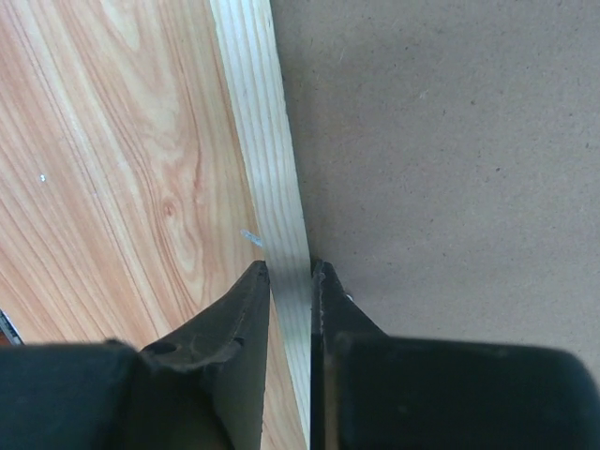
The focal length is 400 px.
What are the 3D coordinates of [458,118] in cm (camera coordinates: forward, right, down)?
(13.9, 5.6, -3.7)

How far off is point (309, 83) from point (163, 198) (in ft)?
0.210

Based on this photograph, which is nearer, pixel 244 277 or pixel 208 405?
pixel 208 405

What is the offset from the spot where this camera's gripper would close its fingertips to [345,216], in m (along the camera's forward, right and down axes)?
(0.002, 0.022, -0.020)

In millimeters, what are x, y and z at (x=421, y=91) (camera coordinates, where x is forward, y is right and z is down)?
(134, 41, -45)

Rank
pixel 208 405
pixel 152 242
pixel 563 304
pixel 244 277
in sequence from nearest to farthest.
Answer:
pixel 208 405
pixel 244 277
pixel 152 242
pixel 563 304

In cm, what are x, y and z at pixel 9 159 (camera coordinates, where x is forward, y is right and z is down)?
(12.9, -9.4, -2.1)

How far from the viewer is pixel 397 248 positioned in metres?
0.160

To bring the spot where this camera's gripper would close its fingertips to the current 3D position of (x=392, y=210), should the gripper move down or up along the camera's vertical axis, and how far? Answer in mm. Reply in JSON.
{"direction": "up", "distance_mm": 23}

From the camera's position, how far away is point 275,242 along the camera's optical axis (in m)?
0.144

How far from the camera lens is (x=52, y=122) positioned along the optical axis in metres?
0.126

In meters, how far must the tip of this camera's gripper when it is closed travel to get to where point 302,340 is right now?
0.033

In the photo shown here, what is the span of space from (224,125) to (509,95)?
0.098m

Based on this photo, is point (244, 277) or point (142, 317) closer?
point (244, 277)

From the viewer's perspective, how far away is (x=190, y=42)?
0.121 m

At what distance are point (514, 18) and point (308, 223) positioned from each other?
0.096m

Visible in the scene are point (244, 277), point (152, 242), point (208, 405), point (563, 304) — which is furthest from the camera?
point (563, 304)

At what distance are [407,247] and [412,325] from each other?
0.134 feet

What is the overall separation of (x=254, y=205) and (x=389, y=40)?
6.9 centimetres

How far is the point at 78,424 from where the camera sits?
1.20 inches

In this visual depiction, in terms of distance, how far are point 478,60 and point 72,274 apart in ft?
0.533

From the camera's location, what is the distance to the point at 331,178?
5.66 inches

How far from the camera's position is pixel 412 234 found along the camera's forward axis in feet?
0.519

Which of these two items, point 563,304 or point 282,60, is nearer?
point 282,60

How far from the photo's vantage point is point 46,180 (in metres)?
0.134

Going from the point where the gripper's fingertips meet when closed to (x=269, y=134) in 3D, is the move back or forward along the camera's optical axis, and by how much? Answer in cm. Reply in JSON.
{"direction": "back", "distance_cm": 2.1}

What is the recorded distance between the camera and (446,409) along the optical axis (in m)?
0.031
